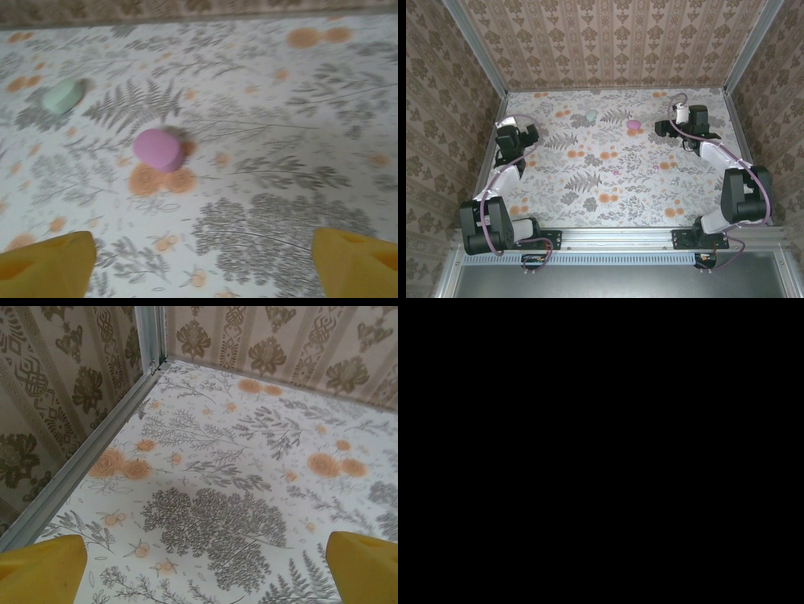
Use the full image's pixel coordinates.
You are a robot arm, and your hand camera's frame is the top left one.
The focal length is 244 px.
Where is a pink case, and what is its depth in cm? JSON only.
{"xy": [157, 149], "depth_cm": 26.4}
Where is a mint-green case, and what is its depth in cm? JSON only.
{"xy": [62, 96], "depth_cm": 35.4}
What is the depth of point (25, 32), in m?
0.550
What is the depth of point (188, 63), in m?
0.351
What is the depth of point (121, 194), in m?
0.278
